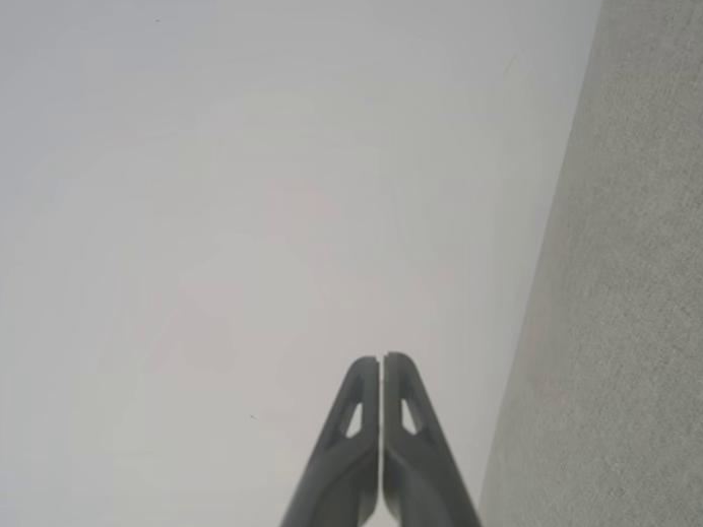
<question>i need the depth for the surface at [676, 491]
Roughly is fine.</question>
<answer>20 centimetres</answer>
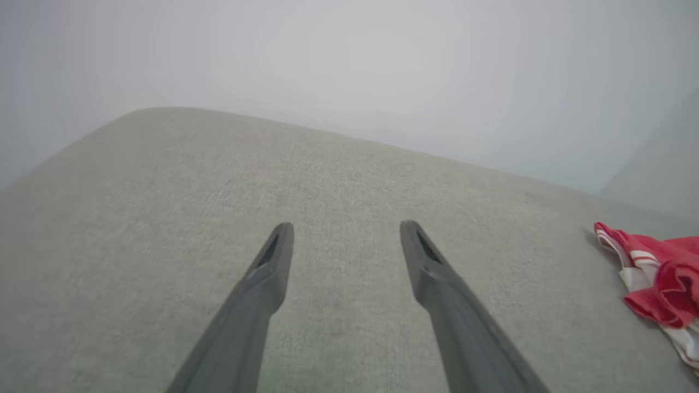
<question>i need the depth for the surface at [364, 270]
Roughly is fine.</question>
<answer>20 centimetres</answer>
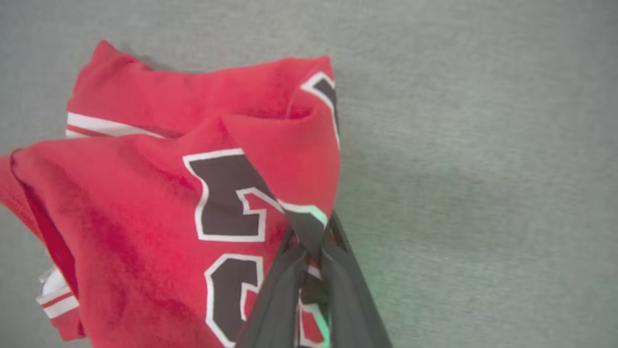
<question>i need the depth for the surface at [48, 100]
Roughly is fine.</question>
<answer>19 centimetres</answer>
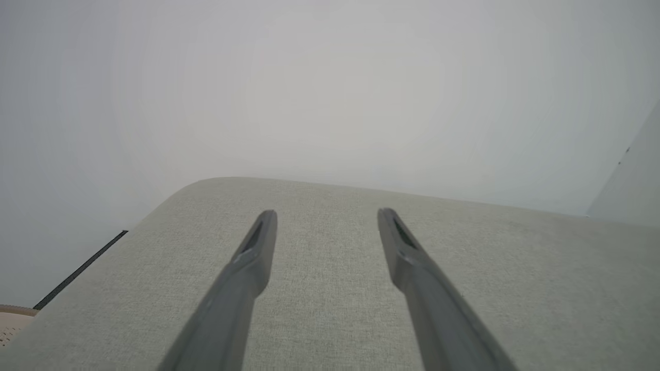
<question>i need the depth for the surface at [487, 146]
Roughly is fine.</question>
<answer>61 centimetres</answer>
